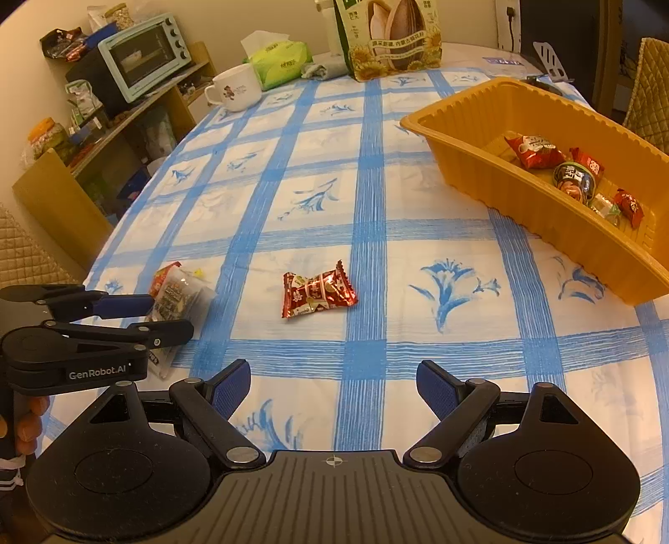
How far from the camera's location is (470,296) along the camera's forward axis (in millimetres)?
204

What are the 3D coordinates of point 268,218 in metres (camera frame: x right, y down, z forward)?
(-0.064, -0.070, 0.298)

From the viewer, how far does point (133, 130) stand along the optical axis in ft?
3.46

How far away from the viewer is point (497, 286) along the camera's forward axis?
7.96 inches

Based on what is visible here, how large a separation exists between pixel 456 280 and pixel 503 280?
36mm

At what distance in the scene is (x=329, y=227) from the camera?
0.891 feet

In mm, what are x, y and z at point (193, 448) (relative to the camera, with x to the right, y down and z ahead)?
(-29, 34, 56)

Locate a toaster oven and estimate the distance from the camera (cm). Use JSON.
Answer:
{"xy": [141, 62], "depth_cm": 79.6}

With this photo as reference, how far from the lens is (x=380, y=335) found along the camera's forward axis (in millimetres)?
203

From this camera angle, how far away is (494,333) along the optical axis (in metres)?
0.18

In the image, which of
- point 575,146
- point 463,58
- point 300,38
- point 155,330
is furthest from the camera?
point 300,38

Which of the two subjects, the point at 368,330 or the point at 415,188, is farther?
the point at 415,188

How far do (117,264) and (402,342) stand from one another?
0.35 meters

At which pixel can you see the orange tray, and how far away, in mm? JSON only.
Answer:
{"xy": [501, 184], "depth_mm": 204}

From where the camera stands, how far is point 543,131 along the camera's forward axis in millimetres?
274

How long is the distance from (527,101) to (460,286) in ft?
0.89

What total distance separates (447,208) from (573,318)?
141 mm

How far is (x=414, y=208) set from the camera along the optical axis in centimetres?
26.2

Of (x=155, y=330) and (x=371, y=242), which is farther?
(x=371, y=242)
